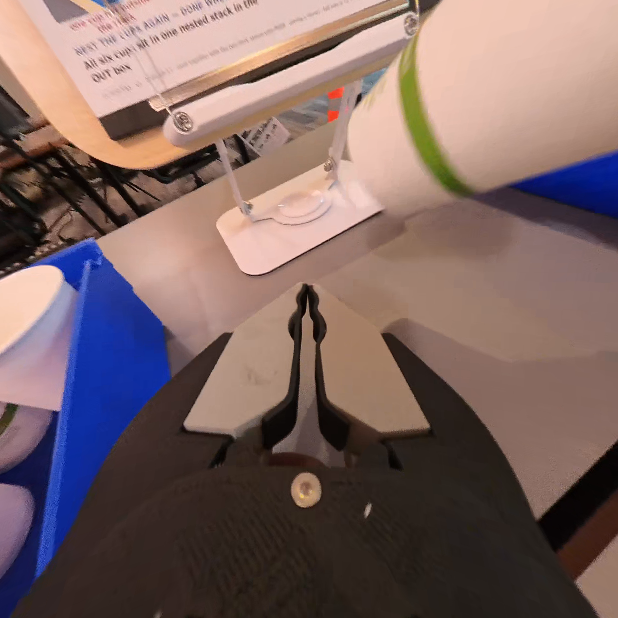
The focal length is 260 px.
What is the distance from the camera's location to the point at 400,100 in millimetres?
99

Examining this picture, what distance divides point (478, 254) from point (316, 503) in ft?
0.87

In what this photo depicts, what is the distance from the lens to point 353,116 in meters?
0.13

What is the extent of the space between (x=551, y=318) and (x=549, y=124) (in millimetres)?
171

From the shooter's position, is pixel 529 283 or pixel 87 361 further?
pixel 529 283

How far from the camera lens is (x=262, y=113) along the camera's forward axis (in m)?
0.20

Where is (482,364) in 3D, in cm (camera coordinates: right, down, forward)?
(12.3, 3.9, 18.3)

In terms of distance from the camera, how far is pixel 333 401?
7.1cm

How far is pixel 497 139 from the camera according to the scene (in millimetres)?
84

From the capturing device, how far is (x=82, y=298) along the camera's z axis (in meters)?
0.16

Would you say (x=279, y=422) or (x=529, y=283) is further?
(x=529, y=283)

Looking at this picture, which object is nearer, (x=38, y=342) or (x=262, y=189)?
(x=38, y=342)

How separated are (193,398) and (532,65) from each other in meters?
0.13

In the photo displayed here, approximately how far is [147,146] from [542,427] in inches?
12.65

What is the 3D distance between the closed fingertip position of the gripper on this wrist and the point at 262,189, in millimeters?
332

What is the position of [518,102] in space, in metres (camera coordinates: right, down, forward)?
(0.060, -0.059, 0.074)

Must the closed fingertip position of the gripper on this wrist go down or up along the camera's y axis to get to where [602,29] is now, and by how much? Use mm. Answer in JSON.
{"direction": "up", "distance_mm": 47}

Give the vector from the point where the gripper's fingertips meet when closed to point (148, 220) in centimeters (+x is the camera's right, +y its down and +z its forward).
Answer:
(-27.7, -13.9, 29.5)

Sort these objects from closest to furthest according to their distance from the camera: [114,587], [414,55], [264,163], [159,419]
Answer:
1. [114,587]
2. [159,419]
3. [414,55]
4. [264,163]

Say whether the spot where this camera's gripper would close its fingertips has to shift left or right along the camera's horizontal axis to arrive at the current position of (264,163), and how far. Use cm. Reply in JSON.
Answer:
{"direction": "left", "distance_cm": 8.2}

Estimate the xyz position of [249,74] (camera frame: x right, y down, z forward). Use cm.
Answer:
(-4.3, -17.1, 18.9)

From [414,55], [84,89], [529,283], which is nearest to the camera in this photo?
[414,55]

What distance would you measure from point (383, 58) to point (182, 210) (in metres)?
0.36

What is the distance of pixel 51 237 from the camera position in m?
2.40

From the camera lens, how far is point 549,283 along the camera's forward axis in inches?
8.19

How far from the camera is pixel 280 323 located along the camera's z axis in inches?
3.96

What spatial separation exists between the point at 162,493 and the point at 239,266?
27.7 centimetres
